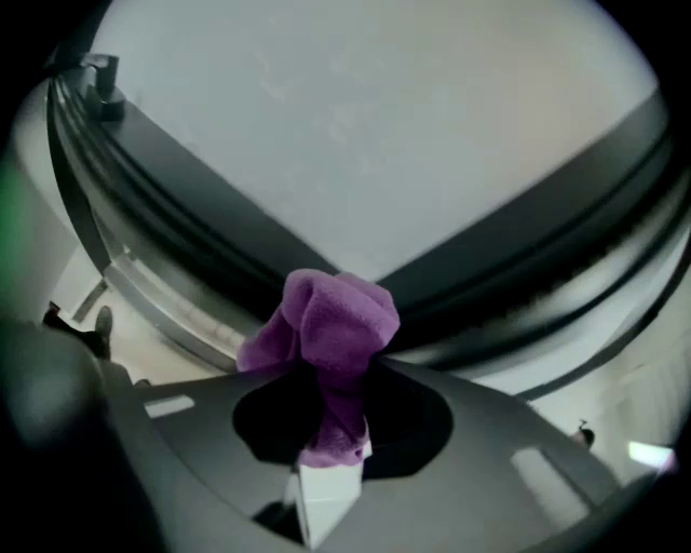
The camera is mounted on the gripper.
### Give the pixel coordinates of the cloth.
(330, 320)

